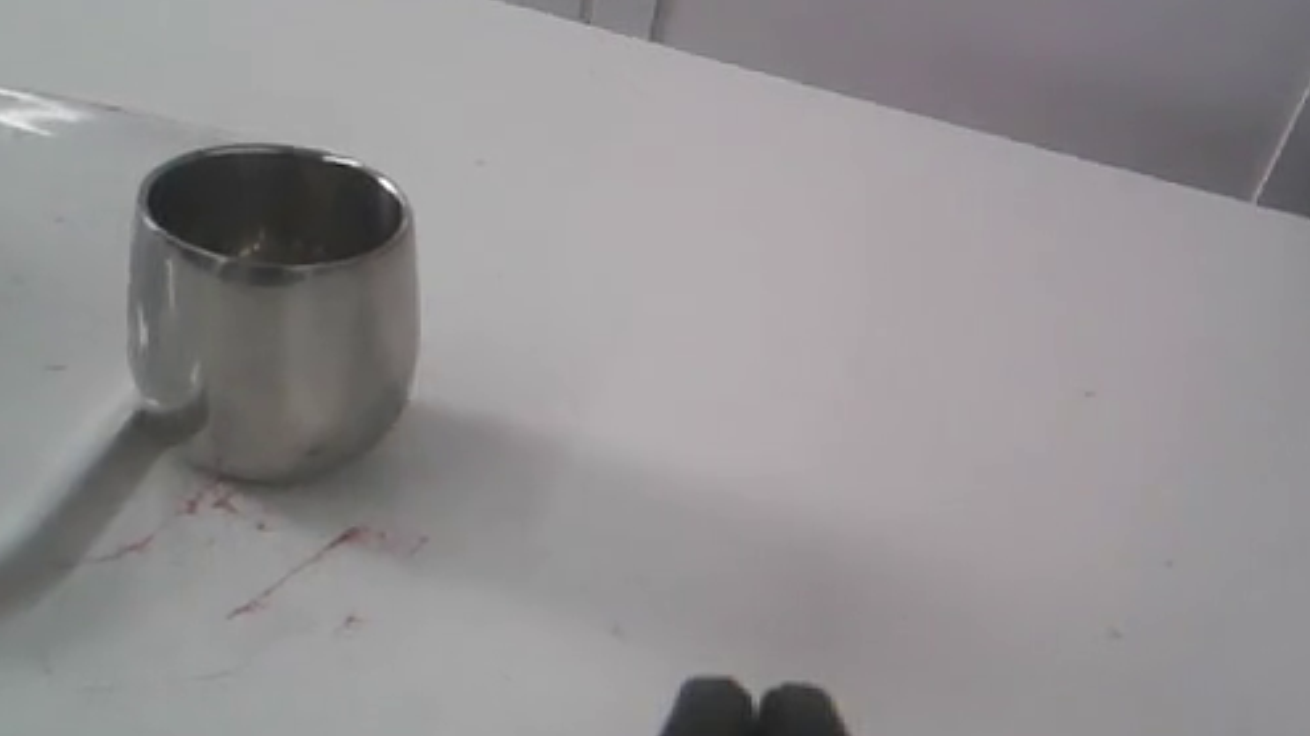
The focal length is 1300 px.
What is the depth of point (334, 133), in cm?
57.9
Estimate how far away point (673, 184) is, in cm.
60.9
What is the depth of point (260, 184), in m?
0.38
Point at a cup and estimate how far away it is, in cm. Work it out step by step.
Position in the image: (273, 313)
Edge pixels: (273, 144), (273, 483)
Span in pixels = 483 − 144 = 339 px
Real span ≈ 9.8 cm
Distance from the camera = focal length × real span / span in pixels = 1300 × 9.8 / 339 = 37.6 cm
